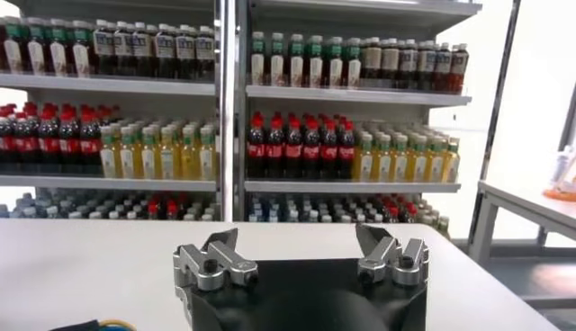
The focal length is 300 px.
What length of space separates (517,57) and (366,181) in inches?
50.26

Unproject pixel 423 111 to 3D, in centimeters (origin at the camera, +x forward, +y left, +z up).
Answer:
(151.9, -68.4, 28.4)

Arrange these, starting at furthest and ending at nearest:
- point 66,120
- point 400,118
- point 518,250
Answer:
point 518,250
point 400,118
point 66,120

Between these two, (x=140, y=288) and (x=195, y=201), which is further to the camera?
(x=195, y=201)

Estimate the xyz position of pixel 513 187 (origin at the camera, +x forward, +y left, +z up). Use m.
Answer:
(0.998, -0.760, -0.071)

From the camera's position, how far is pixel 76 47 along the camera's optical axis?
1.024 metres

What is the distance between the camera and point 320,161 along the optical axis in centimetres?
118.3

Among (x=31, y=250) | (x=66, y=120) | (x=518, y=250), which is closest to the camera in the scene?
(x=31, y=250)

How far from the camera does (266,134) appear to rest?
3.818ft

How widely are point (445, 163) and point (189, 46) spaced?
1.095 meters

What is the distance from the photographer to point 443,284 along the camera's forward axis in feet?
1.451

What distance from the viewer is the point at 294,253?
0.509m

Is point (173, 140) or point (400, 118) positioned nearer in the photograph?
point (173, 140)

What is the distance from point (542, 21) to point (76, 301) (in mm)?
2298

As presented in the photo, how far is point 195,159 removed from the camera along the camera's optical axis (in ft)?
3.722

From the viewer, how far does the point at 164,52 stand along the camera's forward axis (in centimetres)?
106.6

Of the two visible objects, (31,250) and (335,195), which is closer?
(31,250)

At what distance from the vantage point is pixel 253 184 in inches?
44.30

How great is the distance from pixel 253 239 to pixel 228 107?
1.836 ft

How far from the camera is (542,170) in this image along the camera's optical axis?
190.0cm

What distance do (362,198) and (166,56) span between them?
1042mm

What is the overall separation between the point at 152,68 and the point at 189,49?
0.157 metres

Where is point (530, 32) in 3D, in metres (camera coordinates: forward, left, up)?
(1.627, -1.333, 0.746)
